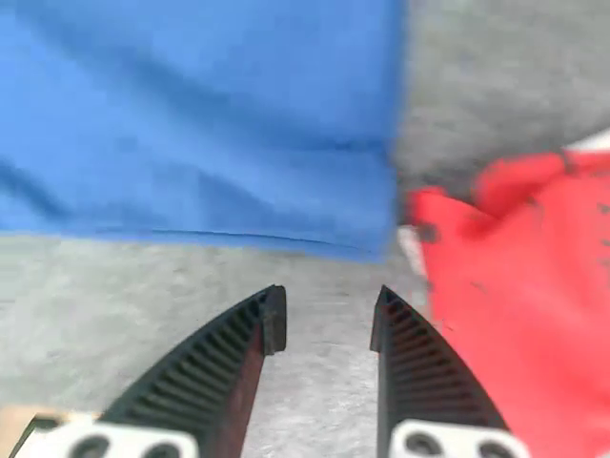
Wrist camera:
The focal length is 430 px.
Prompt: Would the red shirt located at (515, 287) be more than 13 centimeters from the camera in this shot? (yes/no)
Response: yes

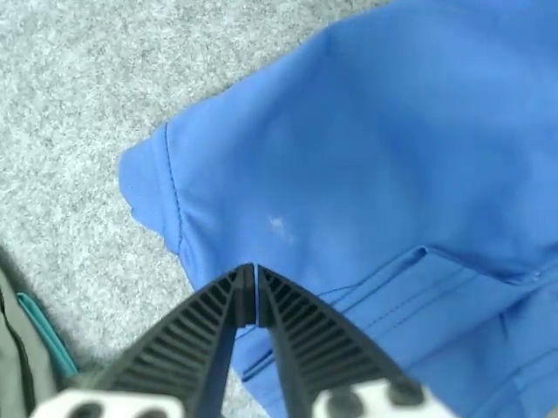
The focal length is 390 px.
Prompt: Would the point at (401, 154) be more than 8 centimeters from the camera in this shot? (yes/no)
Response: yes

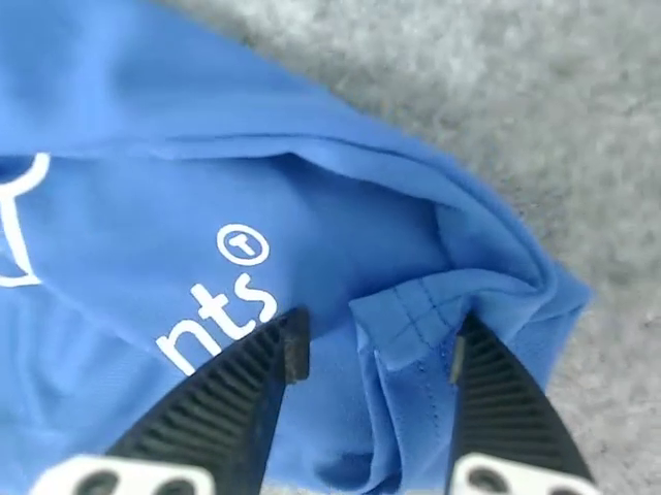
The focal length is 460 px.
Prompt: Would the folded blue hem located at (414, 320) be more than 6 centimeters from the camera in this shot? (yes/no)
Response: yes

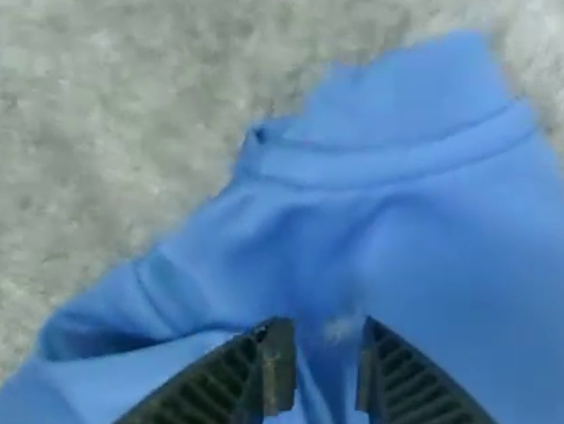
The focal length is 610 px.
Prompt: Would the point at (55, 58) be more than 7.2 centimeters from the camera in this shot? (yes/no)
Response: yes

